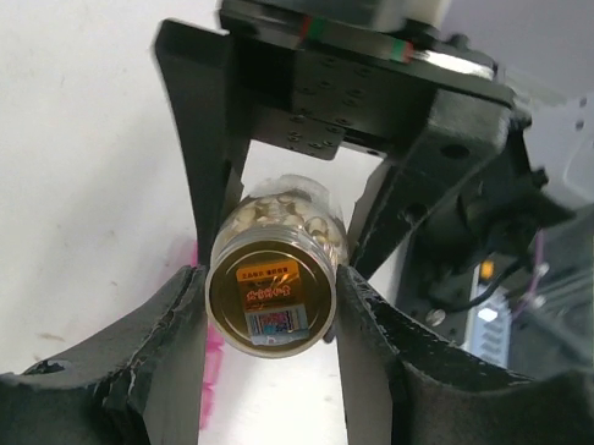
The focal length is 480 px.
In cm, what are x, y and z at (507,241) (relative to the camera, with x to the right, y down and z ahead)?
(16.2, 1.5, 37.6)

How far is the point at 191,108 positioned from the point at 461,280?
37.5 centimetres

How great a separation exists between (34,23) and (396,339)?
484 millimetres

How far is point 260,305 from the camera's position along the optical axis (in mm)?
141

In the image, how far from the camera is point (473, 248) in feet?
1.382

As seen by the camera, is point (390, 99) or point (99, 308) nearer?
point (390, 99)

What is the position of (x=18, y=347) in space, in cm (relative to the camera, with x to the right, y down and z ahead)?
(-19.1, 8.6, 31.7)

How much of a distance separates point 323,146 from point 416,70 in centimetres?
7.8

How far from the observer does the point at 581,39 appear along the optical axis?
1.954 ft

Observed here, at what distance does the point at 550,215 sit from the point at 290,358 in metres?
0.222

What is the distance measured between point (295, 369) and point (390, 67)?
0.293 metres

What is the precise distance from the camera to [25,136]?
38.4 centimetres

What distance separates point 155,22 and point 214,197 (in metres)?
0.384

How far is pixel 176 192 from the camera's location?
1.337ft

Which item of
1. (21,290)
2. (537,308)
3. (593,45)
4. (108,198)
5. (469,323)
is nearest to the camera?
(21,290)

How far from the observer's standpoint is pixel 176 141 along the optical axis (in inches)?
16.90

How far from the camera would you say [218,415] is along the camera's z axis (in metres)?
0.081

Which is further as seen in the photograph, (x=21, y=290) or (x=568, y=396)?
(x=21, y=290)

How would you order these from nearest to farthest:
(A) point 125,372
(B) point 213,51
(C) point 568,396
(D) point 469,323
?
(C) point 568,396 < (A) point 125,372 < (B) point 213,51 < (D) point 469,323

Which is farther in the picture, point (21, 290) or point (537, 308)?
point (537, 308)

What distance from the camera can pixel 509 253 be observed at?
15.32 inches

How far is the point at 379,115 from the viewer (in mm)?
158

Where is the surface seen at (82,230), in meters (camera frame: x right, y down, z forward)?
(-0.168, 0.006, 0.367)
